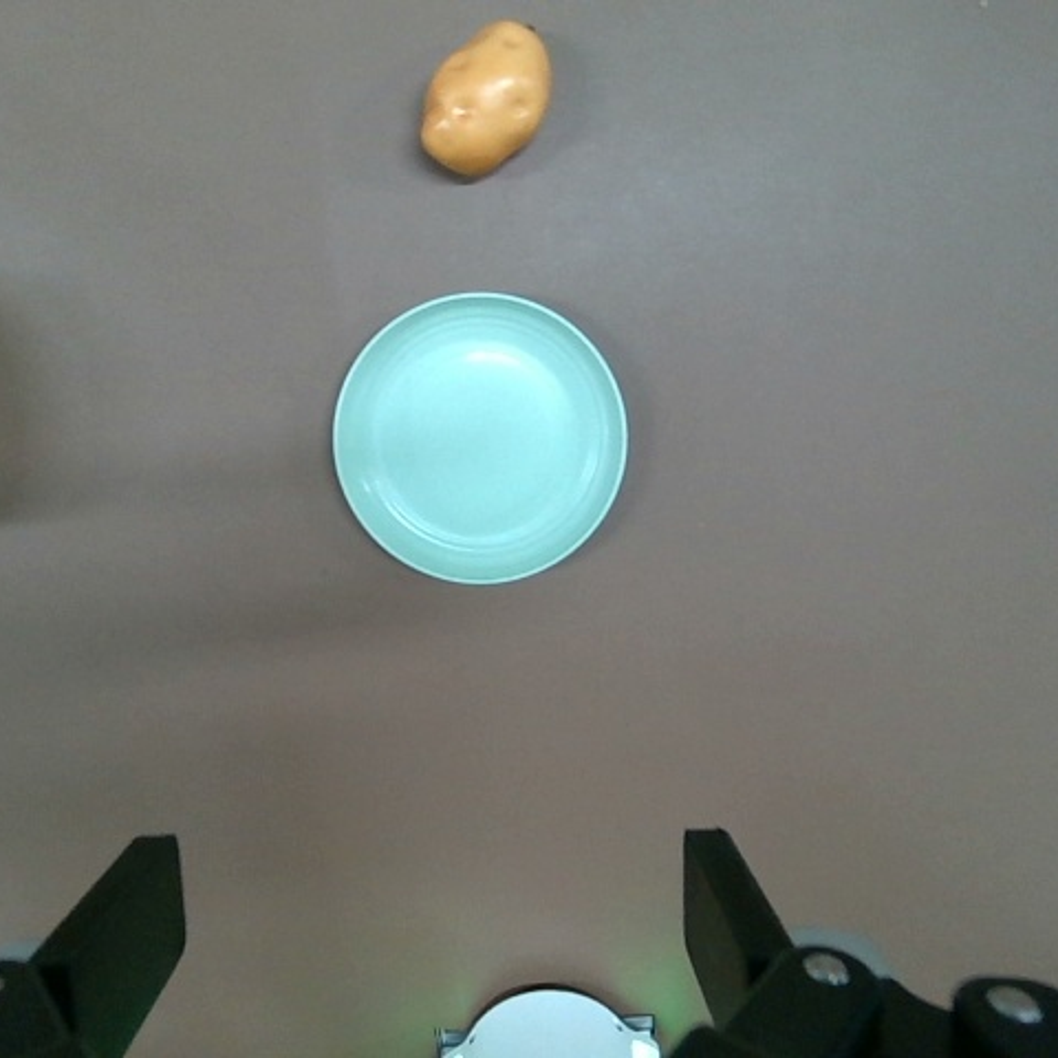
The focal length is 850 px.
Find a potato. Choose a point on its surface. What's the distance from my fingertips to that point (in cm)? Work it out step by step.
Where the fingertips would meet: pixel (441, 822), depth ~ 15.5 cm
Potato: pixel (486, 100), depth ~ 49.9 cm
Ahead = object depth - fingertip depth = 49.9 - 15.5 = 34.4 cm
Right of the fingertips ~ 0.5 cm
Down from the fingertips ~ -30.7 cm
Straight-line distance = sqrt(ahead**2 + right**2 + down**2) = sqrt(34.4**2 + 0.5**2 + (-30.7)**2) = 46.1 cm
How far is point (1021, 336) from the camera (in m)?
0.580
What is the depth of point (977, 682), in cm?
64.0
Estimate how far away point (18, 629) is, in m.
0.622
